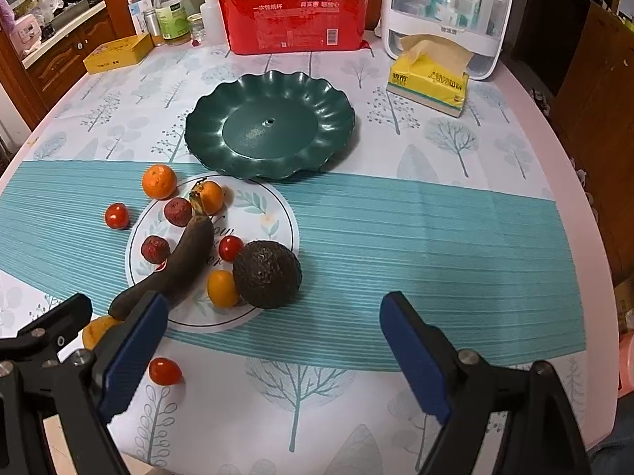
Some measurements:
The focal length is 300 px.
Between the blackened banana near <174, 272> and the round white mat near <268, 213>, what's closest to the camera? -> The blackened banana.
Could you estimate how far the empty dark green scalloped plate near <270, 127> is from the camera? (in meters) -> 0.414 meters.
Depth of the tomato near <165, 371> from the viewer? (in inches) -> 9.0 inches.
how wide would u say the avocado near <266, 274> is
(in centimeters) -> 6.0 centimeters.
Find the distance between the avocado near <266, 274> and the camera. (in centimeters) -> 24.3 centimeters.
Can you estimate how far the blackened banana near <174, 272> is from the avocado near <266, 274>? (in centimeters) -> 9.4 centimeters.
